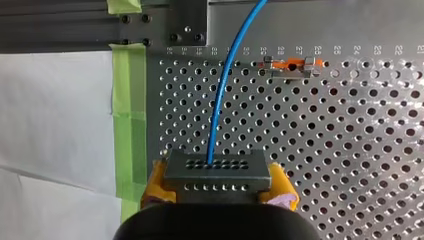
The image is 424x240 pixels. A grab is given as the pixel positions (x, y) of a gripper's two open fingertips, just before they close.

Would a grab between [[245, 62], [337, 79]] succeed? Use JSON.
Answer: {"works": true}

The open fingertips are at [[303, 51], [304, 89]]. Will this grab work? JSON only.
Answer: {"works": true}

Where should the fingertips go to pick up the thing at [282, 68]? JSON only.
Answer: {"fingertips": [[289, 94], [290, 46]]}

